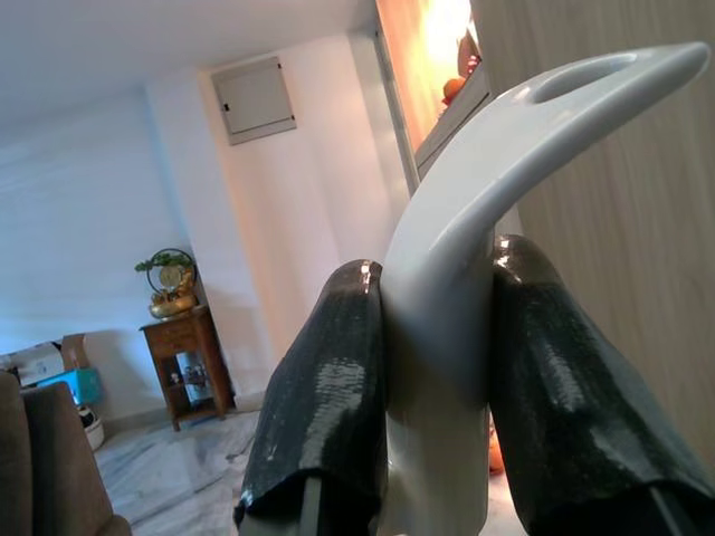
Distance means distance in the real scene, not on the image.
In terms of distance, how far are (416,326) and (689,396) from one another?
118.3cm

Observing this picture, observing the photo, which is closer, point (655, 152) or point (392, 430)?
point (392, 430)

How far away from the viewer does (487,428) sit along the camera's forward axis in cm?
8.5

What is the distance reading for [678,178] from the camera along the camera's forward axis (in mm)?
913

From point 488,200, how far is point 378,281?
0.95 inches

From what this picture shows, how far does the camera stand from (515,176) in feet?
0.204

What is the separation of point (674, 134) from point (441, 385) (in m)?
1.062

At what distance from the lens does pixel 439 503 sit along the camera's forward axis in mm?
90

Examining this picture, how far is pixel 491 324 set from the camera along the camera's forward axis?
7.5 centimetres

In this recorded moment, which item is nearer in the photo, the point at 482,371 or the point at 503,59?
the point at 482,371

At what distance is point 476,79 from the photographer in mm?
1075

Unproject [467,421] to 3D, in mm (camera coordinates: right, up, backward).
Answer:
(19, -29, -81)

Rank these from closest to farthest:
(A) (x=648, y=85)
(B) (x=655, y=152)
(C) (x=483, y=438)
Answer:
(A) (x=648, y=85), (C) (x=483, y=438), (B) (x=655, y=152)

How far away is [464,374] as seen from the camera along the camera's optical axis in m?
0.077

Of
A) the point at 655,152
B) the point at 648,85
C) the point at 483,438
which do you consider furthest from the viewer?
the point at 655,152

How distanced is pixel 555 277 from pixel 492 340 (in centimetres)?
1.4

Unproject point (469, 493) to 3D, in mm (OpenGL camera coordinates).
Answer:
(22, -45, -89)

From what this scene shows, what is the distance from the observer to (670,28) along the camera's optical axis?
0.885 m

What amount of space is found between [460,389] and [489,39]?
39.65 inches

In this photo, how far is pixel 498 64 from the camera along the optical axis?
92.9 centimetres

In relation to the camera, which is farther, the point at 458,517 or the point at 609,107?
the point at 458,517

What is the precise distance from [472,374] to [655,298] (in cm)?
106.5

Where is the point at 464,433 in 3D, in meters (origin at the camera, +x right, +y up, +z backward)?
(0.019, -0.031, -0.083)
